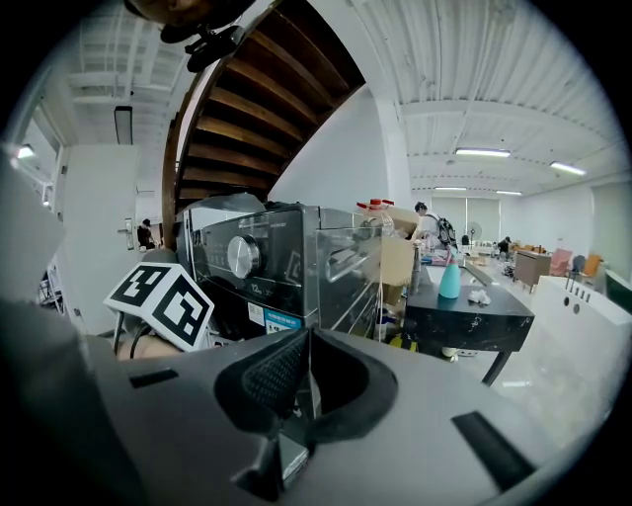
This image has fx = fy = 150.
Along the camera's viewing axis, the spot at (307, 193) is 179 cm out.
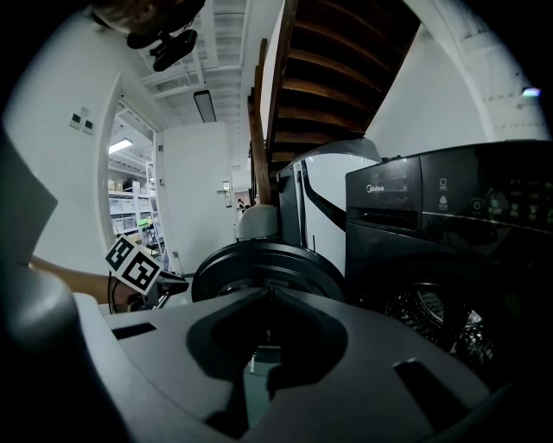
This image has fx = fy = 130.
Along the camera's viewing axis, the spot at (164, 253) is 167 cm out.
